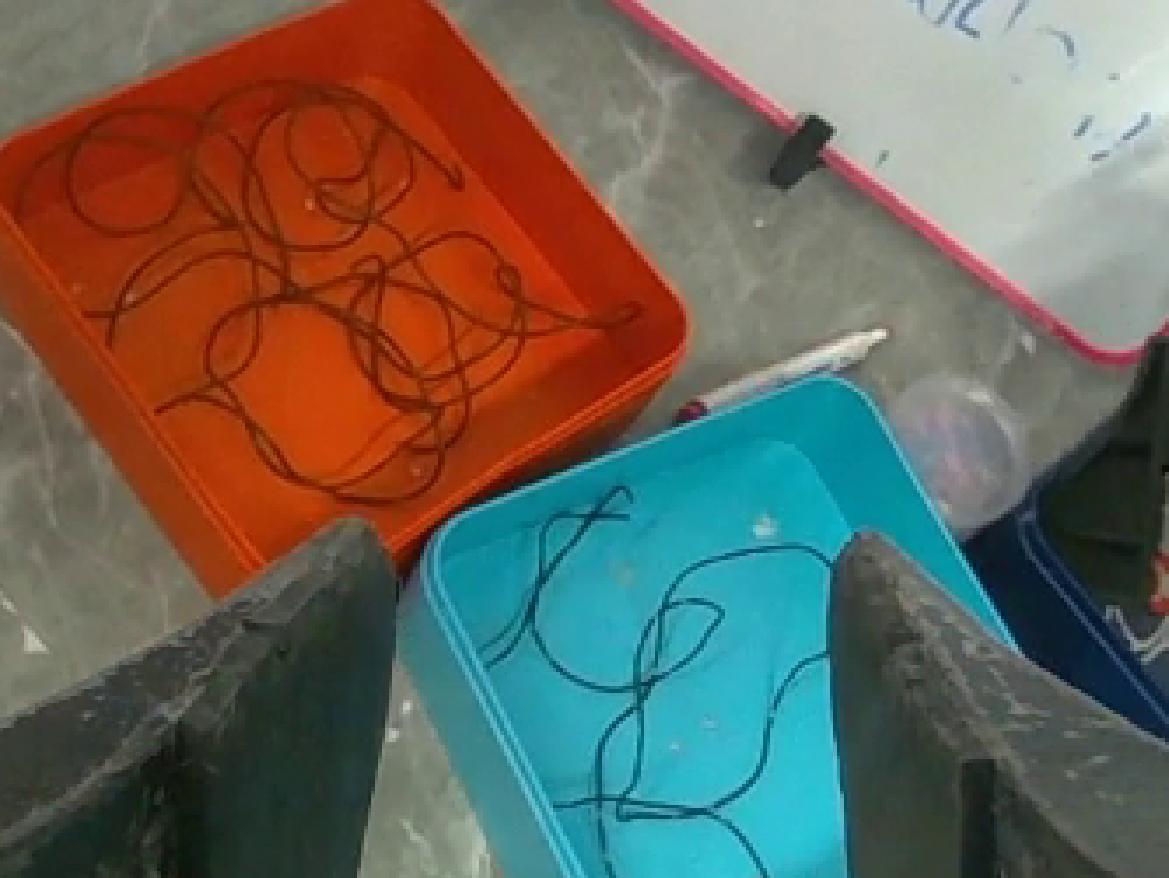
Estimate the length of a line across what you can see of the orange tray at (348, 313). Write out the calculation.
Physical size ≈ 19.5 cm
Opposite edges: (102, 440), (538, 123)
Apparent size = √((538 - 102)² + (440 - 123)²) = 539 px
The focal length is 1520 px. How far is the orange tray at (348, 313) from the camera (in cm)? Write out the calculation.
Distance = focal length · physical size / apparent size = 1520 · 19.5 / 539 = 55.0 cm
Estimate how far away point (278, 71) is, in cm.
56.4
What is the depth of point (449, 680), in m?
0.485
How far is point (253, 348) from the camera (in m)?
0.540
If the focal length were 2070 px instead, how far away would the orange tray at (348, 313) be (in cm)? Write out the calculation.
Distance = focal length · physical size / apparent size = 2070 · 19.5 / 539 = 74.9 cm
